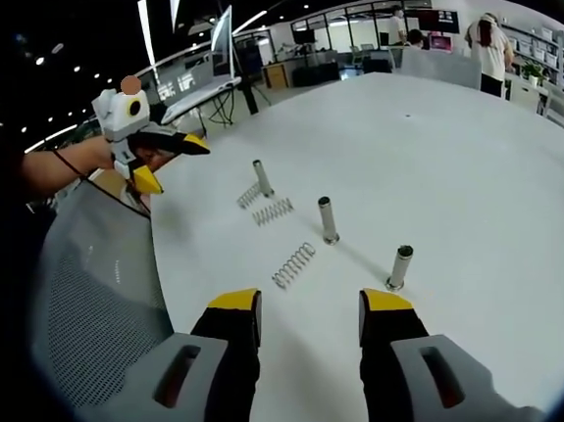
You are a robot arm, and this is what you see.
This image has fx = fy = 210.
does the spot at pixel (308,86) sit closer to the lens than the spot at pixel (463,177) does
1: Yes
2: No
2
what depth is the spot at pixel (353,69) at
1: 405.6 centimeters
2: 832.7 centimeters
1
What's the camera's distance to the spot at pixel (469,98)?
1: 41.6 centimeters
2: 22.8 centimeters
1
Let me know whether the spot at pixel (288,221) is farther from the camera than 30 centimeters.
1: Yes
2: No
2
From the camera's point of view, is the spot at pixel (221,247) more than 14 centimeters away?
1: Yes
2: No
1
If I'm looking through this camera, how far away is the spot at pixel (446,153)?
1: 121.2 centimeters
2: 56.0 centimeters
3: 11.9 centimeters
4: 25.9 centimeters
4
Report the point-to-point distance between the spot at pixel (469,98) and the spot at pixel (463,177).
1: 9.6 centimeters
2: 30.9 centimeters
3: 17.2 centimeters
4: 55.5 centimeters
4
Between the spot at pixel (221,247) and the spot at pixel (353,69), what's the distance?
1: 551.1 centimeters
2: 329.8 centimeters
1
